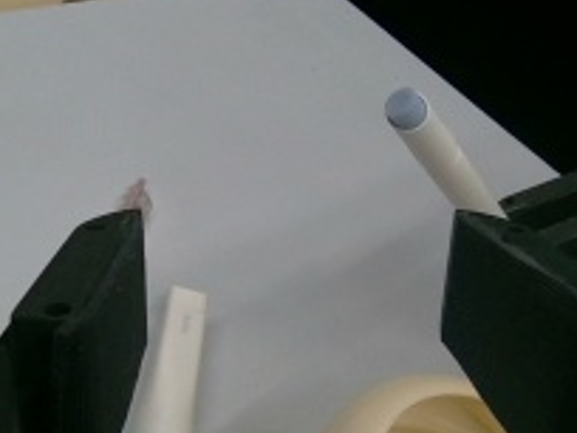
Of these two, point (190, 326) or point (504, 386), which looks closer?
point (504, 386)

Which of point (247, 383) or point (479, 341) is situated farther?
point (247, 383)

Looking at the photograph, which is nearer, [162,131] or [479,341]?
[479,341]

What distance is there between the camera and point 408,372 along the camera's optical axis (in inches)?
12.90

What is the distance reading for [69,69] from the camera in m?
0.39

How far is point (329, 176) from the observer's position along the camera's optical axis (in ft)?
1.36

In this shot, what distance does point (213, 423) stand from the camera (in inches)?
10.45

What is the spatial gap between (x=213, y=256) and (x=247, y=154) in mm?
93

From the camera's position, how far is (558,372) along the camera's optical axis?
0.08m

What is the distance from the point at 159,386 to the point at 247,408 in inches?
1.97

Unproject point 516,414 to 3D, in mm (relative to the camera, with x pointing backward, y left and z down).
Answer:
(-92, -34, 30)

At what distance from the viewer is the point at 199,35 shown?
0.47m

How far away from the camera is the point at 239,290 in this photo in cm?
32.2

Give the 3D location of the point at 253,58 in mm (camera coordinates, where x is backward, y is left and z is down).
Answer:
(-480, 28, -122)

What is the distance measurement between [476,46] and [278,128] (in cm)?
53.3

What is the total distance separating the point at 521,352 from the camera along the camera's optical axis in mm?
91

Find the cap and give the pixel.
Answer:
(168, 386)

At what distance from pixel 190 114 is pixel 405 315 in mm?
187
